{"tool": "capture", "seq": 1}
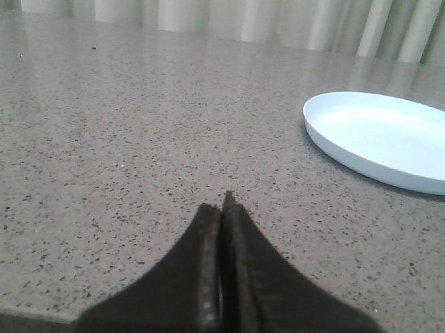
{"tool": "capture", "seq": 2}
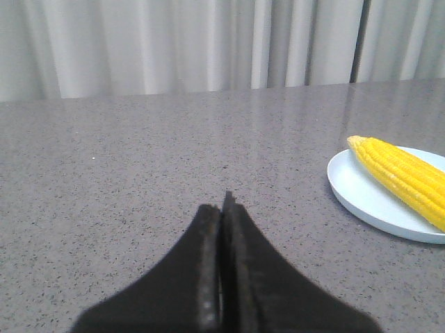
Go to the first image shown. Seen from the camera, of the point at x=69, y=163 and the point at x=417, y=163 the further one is the point at x=417, y=163.
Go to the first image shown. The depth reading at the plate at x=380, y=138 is 353 millimetres.
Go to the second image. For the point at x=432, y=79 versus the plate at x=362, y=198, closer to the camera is the plate at x=362, y=198.
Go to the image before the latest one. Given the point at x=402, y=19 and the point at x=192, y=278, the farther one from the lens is the point at x=402, y=19.
